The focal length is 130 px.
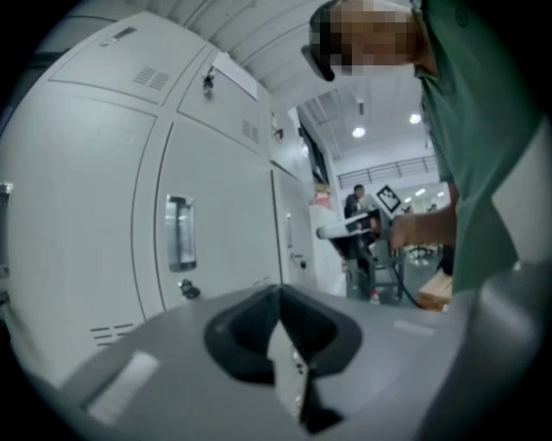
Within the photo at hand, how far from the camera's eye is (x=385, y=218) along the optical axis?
20.6 cm

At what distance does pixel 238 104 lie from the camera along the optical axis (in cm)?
38.5

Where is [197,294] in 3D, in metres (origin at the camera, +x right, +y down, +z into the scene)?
(-0.144, 0.132, 0.197)

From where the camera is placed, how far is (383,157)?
4.59 meters

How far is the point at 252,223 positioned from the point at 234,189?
0.10m

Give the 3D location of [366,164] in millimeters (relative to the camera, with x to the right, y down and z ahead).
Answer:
(4141, -2628, 5040)

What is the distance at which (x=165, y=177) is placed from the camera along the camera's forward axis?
7.41 inches

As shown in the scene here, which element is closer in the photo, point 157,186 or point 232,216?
point 157,186

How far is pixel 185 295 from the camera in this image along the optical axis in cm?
17.8

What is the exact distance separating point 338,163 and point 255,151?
21.959 ft

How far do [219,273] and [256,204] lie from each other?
0.22 metres

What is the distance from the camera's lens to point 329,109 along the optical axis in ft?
11.14

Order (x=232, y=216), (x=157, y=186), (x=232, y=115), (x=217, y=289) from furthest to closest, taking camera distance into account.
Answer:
(x=232, y=115)
(x=232, y=216)
(x=217, y=289)
(x=157, y=186)

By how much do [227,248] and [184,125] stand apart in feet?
1.00

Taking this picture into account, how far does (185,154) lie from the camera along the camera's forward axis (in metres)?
0.22

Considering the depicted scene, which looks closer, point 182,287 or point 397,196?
point 182,287

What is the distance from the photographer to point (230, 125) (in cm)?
34.1
